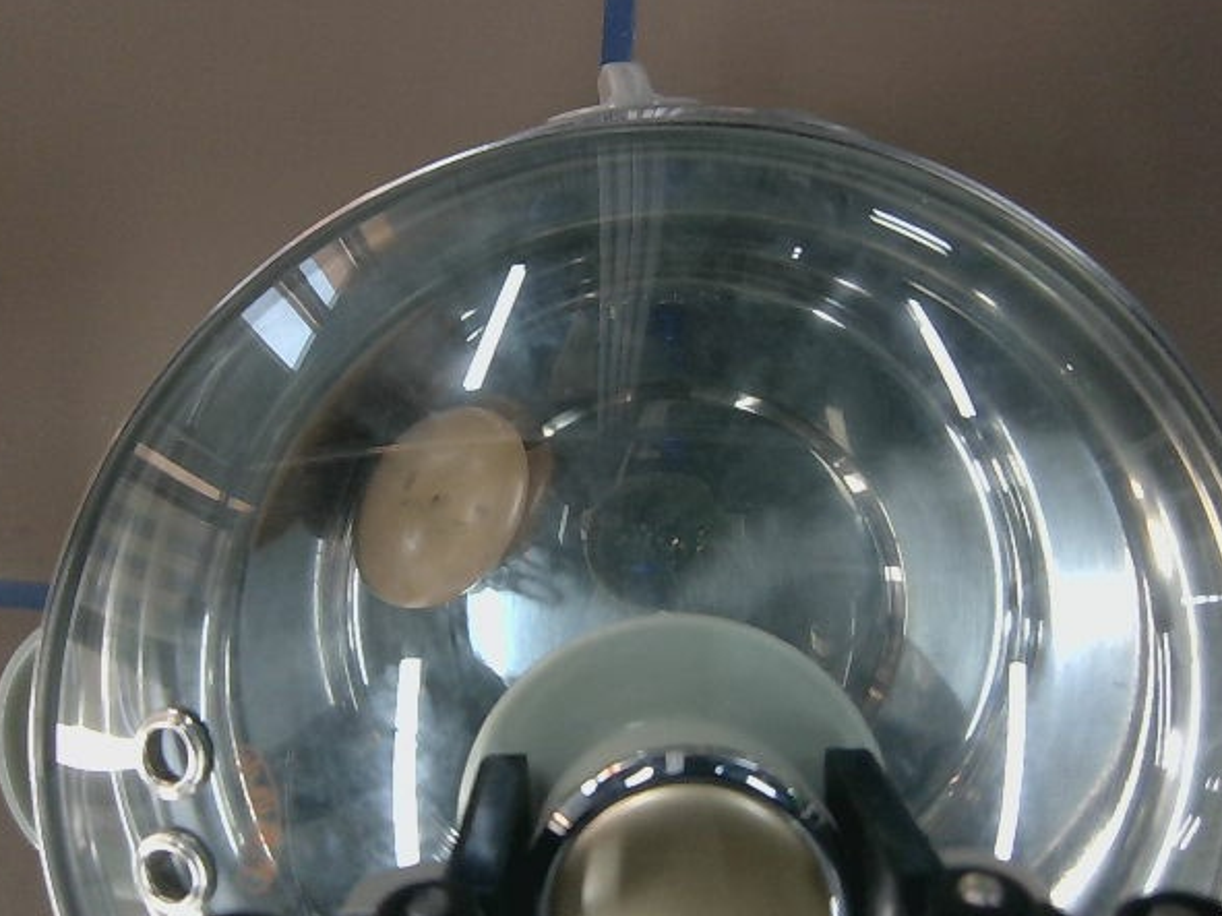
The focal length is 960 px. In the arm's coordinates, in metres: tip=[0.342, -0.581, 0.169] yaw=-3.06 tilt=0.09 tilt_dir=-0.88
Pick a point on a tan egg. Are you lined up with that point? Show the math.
Tan egg: at (447, 489)
Spot straight below the gripper: (672, 799)
Gap right in the image ≈ -0.052 m
Gap up in the image ≈ 0.047 m
Image right, in the arm's axes = (cos(yaw), sin(yaw)) = (cos(-3.06), sin(-3.06)) = (-0.997, -0.082)
Image up, in the arm's axes = (-sin(yaw), cos(yaw)) = (0.082, -0.997)
Move = gap right · image right + gap up · image up = -0.052 · (-0.997, -0.082) + 0.047 · (0.082, -0.997) = (0.056, -0.043) m
New position = tip + move = (0.342, -0.581) + (0.056, -0.043) = (0.398, -0.624) m
Distance to move = √(0.056² + (-0.043)²) = 0.071 m
Lined up (within 0.02 m)? 0.071 ≥ 0.02, so no
